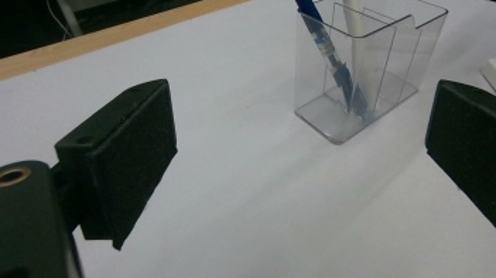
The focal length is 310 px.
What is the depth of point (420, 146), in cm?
26.4
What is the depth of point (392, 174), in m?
0.241
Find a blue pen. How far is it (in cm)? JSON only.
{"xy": [355, 100], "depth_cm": 23.7}
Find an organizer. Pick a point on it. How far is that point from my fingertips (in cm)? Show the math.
Where the fingertips would meet: at (307, 114), depth ≈ 11.2 cm
Organizer: at (385, 54), depth ≈ 22.7 cm
Forward = object depth − fingertip depth = 22.7 − 11.2 = 11.5 cm
Right of the fingertips ≈ 6.8 cm
Down from the fingertips ≈ -4.2 cm
Total distance = √(forward² + right² + down²) = √(11.5² + 6.8² + (-4.2)²) = 14.0 cm
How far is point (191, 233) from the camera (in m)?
0.207
